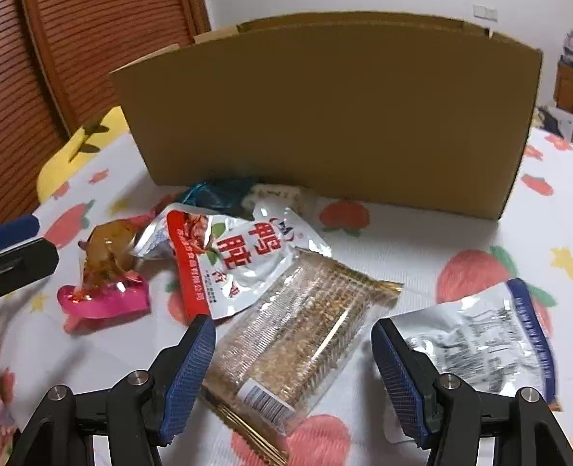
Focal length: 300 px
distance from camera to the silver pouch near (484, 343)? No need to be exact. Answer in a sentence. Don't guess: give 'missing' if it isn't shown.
I'd say 95 millimeters.
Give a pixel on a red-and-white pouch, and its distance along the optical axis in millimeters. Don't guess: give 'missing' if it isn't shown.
(233, 262), 164 millimeters
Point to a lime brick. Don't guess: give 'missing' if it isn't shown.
missing
